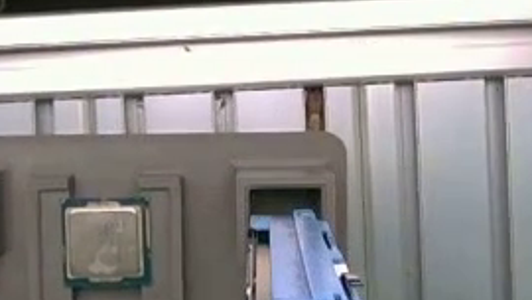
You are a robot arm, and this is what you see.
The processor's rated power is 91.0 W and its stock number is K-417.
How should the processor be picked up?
Hold it gently by its edges and avoid touching the contacts underneath.

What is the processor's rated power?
91.0 W

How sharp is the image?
Somewhat soft and low resolution

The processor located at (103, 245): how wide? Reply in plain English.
Measured across, the processor located at (103, 245) comes to 3.5 cm.

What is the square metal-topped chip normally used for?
It is a processor, used to carry out a computer's instructions.

